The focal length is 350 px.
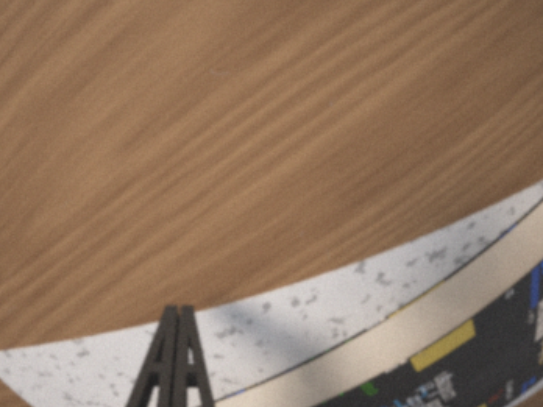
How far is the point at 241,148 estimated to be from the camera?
0.319 feet

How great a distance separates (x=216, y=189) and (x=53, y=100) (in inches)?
2.10

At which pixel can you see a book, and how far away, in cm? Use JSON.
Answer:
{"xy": [406, 371], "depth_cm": 12.7}

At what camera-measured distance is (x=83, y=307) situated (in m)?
0.116

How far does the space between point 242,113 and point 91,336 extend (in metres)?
0.107

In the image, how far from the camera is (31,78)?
76 mm

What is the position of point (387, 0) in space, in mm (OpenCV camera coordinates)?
(34, -55, 84)

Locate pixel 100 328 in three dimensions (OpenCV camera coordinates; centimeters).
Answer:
(-6.6, 5.1, 12.2)

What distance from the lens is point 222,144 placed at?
0.096m

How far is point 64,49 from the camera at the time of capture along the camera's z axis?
0.074m

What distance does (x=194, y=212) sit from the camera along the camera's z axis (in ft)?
0.342

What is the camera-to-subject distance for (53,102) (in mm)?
80

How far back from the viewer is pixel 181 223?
10.5 cm
